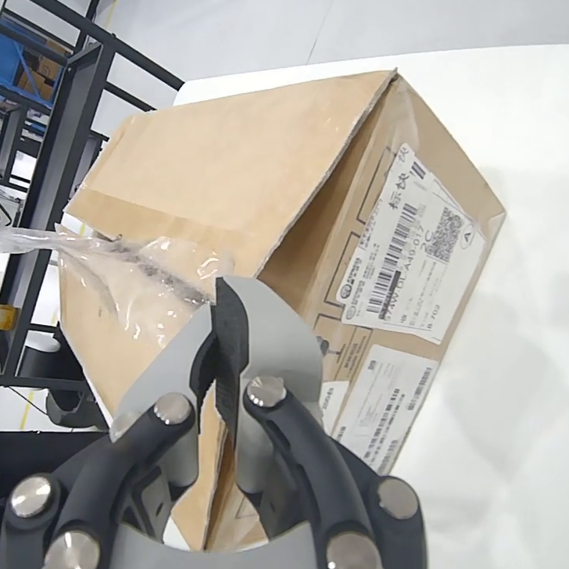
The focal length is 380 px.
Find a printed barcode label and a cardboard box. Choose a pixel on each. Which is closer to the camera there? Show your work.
Printed barcode label: at (379, 302), depth ~ 19.2 cm
Cardboard box: at (334, 190), depth ~ 16.1 cm
Depths: 16.1 < 19.2
Answer: cardboard box
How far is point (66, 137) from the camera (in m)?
0.833
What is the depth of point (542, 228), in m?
0.234
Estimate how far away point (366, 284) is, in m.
0.180
